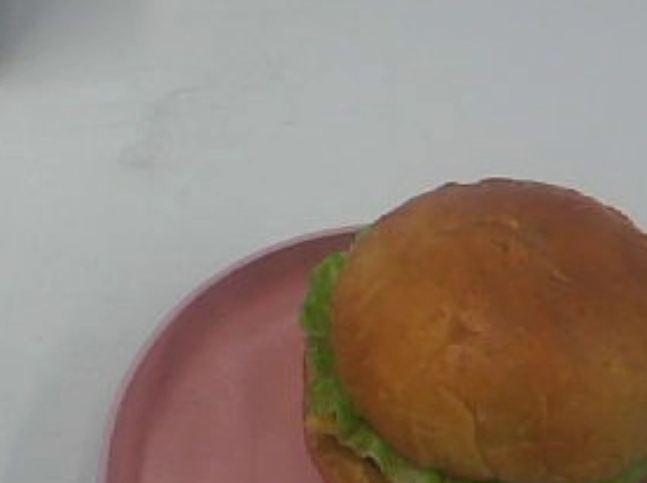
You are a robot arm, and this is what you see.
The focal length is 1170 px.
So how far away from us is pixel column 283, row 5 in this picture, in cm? 58.3 centimeters or so.
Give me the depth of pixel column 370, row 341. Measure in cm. About 32.7 centimeters from the camera.
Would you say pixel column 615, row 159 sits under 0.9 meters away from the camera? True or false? true
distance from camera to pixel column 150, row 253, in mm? Roughly 468 millimeters.
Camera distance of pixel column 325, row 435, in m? About 0.373 meters from the camera.
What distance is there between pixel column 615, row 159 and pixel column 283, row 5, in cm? The distance is about 17.6 centimeters.
